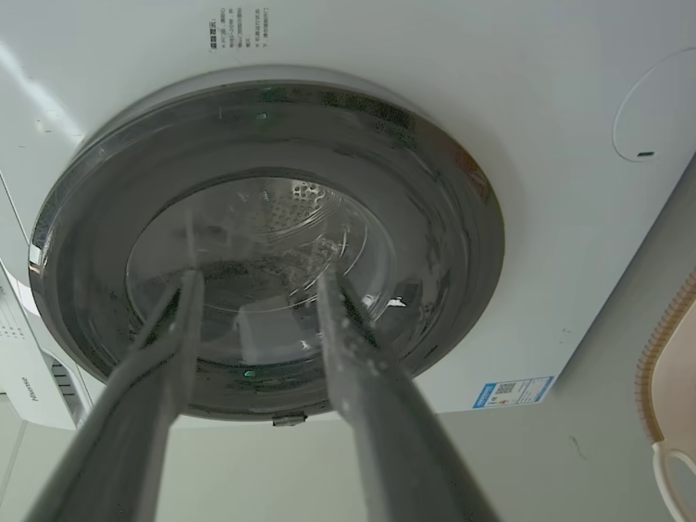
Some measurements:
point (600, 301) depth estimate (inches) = 27
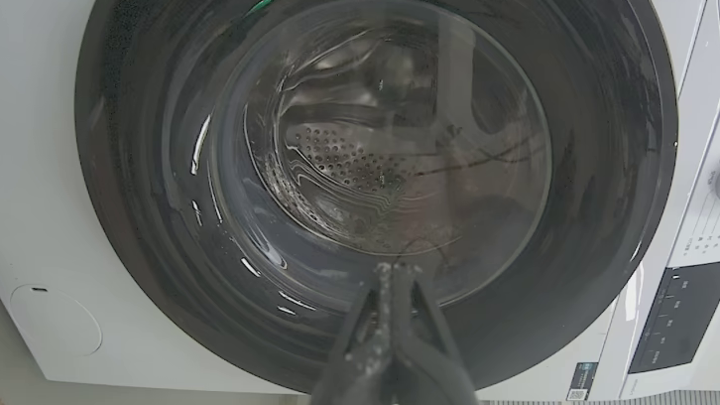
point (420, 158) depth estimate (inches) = 19
